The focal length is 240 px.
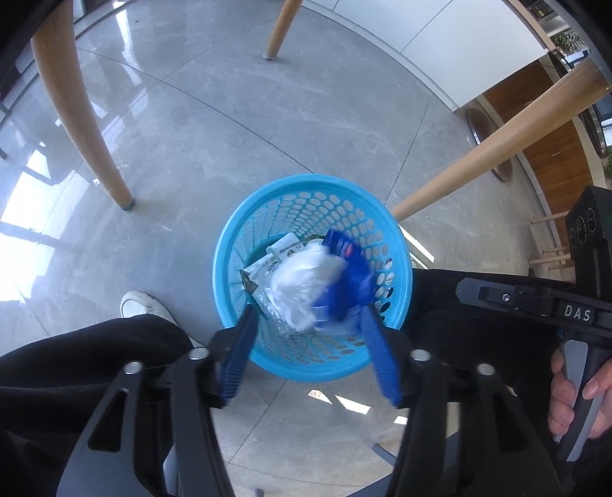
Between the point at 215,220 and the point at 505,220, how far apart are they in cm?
132.1

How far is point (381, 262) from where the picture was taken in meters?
0.37

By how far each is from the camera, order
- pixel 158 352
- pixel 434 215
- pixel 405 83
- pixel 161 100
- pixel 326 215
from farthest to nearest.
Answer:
pixel 405 83
pixel 434 215
pixel 161 100
pixel 326 215
pixel 158 352

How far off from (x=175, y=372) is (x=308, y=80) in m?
0.81

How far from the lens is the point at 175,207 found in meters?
0.46

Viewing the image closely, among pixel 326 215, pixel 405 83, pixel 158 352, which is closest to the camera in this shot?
pixel 158 352

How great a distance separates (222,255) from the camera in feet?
0.82

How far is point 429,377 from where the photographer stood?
69 mm

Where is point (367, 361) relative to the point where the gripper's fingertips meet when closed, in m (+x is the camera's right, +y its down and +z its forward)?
(0.078, 0.113, 0.156)

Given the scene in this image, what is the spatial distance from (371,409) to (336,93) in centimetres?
97.8

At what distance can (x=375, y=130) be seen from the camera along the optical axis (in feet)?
2.19

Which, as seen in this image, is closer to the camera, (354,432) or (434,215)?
(354,432)

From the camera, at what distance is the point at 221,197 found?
497 mm

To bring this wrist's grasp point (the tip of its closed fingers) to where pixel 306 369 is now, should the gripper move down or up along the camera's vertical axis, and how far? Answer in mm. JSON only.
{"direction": "down", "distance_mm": 111}

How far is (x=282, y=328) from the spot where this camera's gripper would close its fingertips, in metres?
0.27

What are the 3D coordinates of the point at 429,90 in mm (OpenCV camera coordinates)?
(590, -796, 840)

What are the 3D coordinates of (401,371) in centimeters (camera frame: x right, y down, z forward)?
(3.6, 4.6, 7.8)

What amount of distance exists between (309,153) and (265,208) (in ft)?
1.13

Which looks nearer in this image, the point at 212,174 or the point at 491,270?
the point at 212,174

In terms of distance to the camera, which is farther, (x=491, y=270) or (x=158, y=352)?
(x=491, y=270)

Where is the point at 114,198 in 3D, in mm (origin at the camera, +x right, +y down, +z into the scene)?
(-393, -110, 342)

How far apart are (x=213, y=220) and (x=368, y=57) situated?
94.0 cm

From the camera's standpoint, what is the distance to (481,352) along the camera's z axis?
9.71 inches

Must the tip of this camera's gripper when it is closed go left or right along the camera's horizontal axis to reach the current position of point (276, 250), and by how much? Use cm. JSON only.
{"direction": "left", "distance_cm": 6.6}

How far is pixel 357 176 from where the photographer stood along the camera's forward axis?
61.8cm

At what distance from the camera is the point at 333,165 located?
0.60 m

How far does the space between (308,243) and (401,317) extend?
8.88 inches
